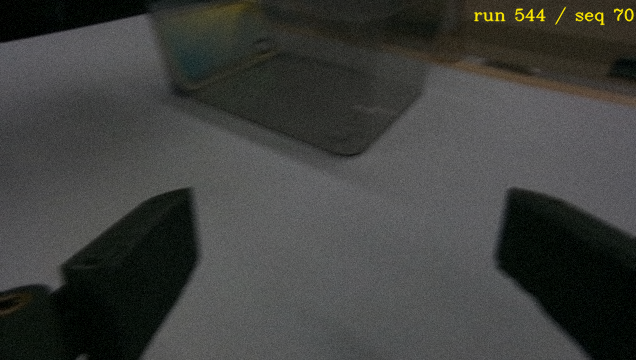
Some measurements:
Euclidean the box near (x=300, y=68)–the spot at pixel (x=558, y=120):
9.8 inches
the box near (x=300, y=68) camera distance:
8.8 inches
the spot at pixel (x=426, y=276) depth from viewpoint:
6.7 inches
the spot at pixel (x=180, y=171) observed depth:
9.2 inches
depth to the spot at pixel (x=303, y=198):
8.5 inches
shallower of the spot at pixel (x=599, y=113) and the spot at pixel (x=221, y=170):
the spot at pixel (x=221, y=170)
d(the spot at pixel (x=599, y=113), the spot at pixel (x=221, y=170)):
13.9 inches
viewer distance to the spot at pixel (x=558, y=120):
11.8 inches
